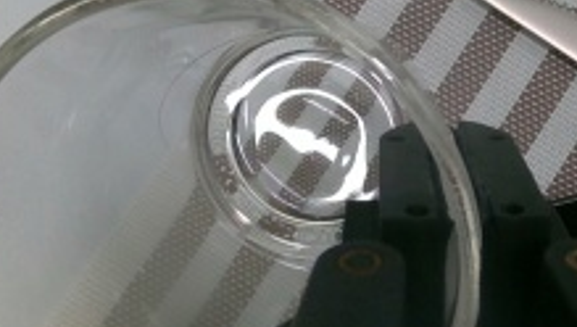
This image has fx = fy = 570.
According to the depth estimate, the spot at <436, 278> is 3.2 inches from the camera.
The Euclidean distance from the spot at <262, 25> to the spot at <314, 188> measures 2.1 inches.
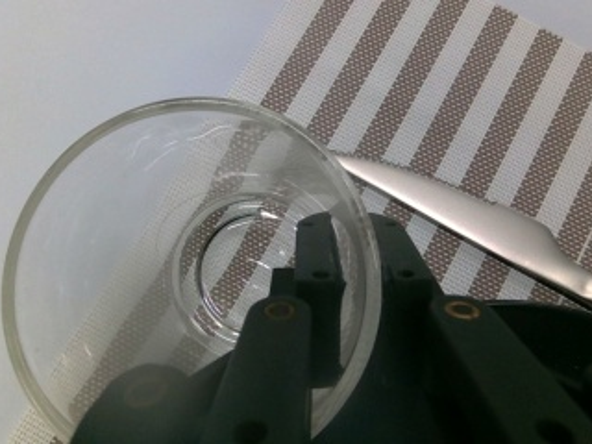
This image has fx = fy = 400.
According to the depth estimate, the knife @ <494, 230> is 6.4 inches from the camera.
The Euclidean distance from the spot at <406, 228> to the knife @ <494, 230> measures 1.4 inches.
